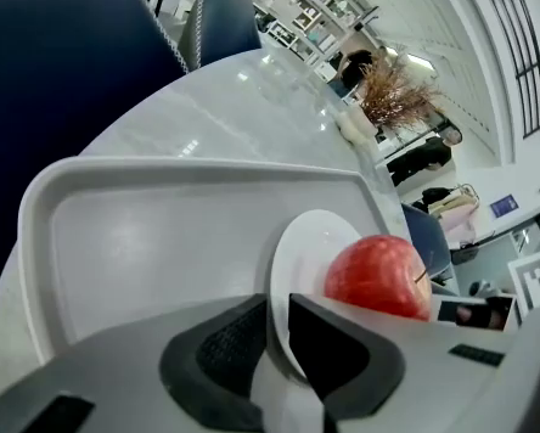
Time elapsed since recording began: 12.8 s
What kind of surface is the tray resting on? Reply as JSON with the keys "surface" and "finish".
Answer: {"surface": "table", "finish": "shiny"}
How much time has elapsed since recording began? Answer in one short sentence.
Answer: 12.8 seconds have elapsed since recording began.
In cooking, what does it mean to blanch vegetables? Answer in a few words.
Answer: Boil briefly, then chill quickly
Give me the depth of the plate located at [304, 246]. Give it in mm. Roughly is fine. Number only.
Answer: 156
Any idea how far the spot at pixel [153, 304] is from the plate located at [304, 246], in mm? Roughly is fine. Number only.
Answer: 118
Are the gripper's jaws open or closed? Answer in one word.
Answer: Open
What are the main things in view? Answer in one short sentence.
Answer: A red apple, a white plate, a light tray, a table, blue chairs, a dried plant arrangement and people are in view.
